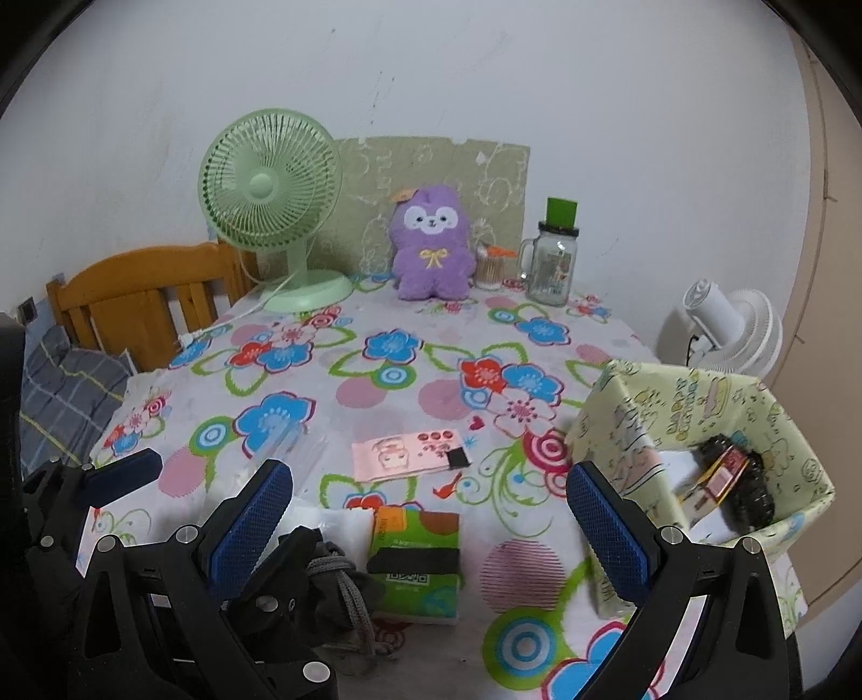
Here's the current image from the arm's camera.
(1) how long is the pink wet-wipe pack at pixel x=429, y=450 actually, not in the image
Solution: approx. 9.1 cm
